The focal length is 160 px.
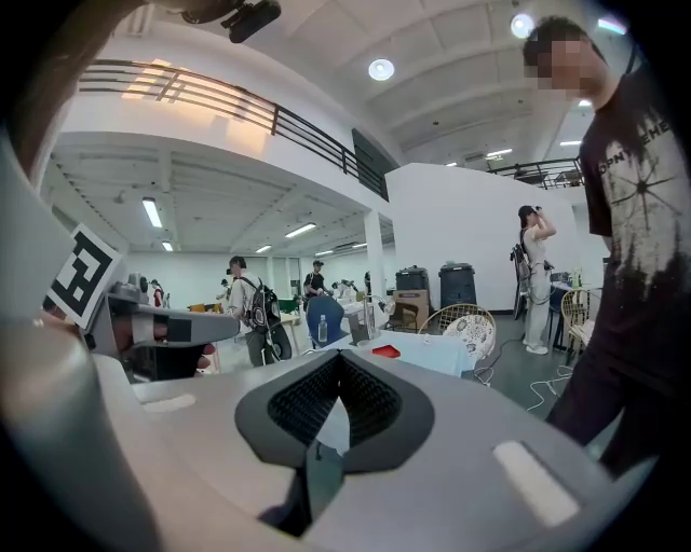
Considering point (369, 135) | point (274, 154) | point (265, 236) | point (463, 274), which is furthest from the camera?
point (265, 236)

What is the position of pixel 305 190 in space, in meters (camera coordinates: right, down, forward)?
(-0.596, -1.229, 2.294)

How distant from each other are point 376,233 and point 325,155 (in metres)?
1.71

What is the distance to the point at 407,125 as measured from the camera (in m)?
4.02

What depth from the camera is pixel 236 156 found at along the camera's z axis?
4.303 ft

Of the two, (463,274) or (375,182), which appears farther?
(375,182)

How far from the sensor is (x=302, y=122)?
2030 mm

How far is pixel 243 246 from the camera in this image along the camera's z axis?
5.07 meters

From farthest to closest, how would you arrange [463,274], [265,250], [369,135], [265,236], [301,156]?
1. [265,250]
2. [265,236]
3. [369,135]
4. [463,274]
5. [301,156]

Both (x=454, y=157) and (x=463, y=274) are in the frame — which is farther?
(x=454, y=157)

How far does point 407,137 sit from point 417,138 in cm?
37.3

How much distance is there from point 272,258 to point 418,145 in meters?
6.85

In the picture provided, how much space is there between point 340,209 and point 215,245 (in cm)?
434.5

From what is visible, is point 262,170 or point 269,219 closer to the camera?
point 262,170

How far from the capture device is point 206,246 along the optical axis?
440.5 cm

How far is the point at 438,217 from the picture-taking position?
2.98 meters

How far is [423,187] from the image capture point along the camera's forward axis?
124.03 inches

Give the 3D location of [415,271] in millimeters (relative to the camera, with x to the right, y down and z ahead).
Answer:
(1254, 2, 2751)

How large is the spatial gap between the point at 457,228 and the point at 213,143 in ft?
12.69

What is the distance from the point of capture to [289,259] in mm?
5644

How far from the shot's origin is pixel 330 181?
2.27 m

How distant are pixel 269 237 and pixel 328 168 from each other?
3366mm

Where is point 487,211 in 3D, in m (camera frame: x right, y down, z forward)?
(2.662, -1.103, 2.359)
